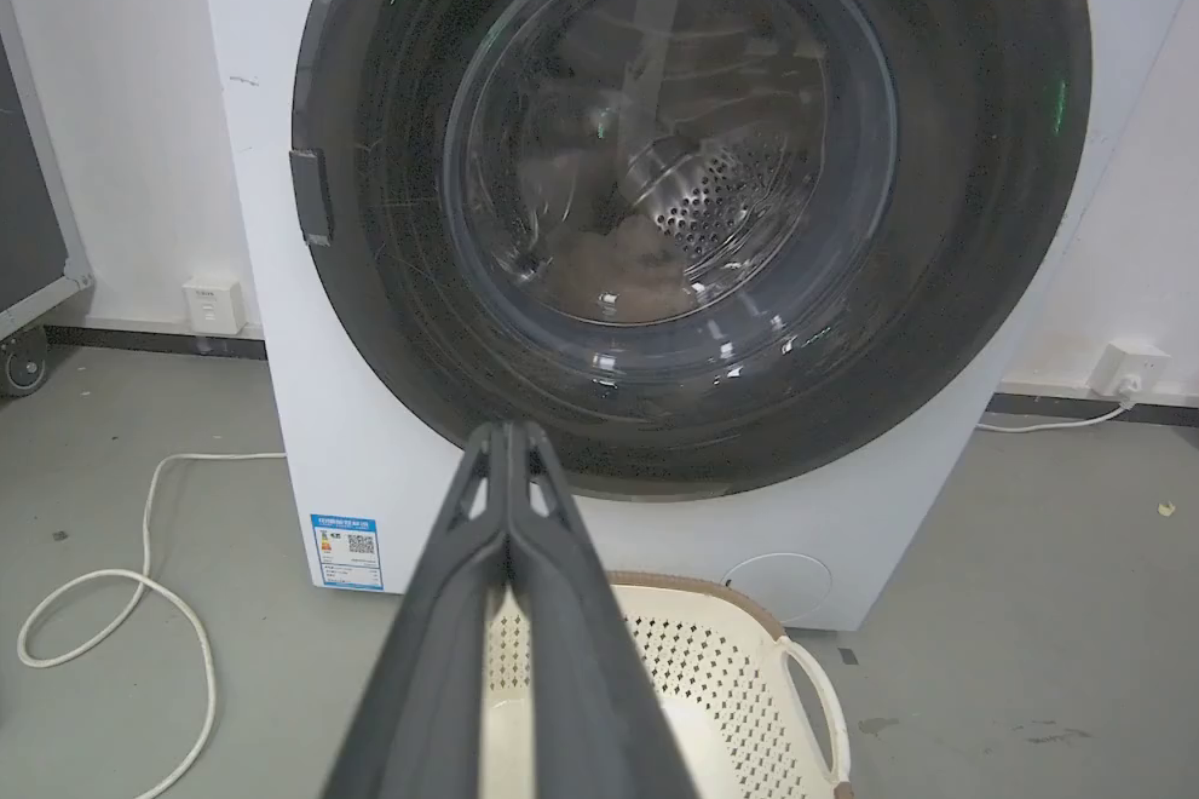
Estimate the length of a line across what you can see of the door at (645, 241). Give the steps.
True size: about 49.1 cm
Edges: (307, 241), (1050, 241)
Apparent size = 1050 - 307 = 743 px
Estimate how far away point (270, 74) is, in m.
0.389
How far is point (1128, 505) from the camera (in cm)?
88.6
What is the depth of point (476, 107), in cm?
41.1
